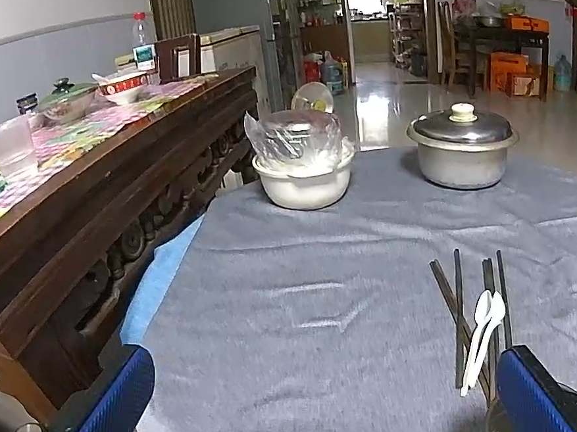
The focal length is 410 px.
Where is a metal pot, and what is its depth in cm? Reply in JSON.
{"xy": [463, 144], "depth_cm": 67.0}
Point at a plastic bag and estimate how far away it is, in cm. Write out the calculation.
Location: (291, 141)
Opposite edges: (252, 145), (343, 141)
Span in the image = √((343 − 252)² + (145 − 141)²) = 91 px
Actual span ≈ 15.5 cm
Depth = focal length × actual span / span in the image = 410 × 15.5 / 91 = 69.8 cm
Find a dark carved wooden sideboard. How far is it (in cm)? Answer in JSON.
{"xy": [21, 302], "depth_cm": 33.3}
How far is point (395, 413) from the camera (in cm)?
35.0
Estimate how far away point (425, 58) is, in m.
4.61
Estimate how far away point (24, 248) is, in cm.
33.8
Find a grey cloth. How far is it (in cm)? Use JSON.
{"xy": [306, 426], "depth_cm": 34.8}
